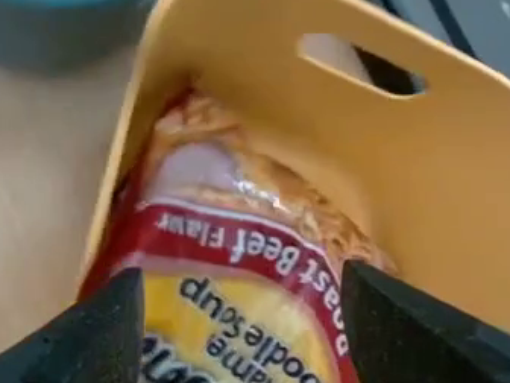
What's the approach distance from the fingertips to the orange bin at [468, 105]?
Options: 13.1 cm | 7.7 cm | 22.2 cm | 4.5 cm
7.7 cm
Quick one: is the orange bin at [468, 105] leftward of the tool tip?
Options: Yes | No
No
